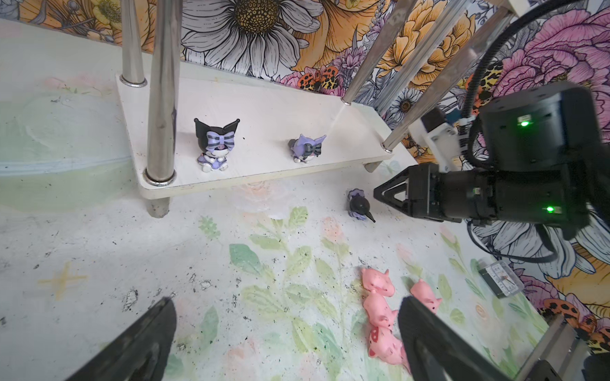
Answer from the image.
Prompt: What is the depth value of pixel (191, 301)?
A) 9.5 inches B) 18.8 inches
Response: A) 9.5 inches

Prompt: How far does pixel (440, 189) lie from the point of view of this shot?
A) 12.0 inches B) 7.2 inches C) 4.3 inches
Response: A) 12.0 inches

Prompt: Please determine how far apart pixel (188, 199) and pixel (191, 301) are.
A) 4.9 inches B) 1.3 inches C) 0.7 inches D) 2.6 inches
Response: A) 4.9 inches

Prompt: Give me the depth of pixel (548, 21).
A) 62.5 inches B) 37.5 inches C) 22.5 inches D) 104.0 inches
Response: C) 22.5 inches

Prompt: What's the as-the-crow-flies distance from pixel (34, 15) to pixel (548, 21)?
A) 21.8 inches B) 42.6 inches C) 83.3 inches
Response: B) 42.6 inches

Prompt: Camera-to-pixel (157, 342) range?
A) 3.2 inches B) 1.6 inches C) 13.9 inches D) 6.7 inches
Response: A) 3.2 inches

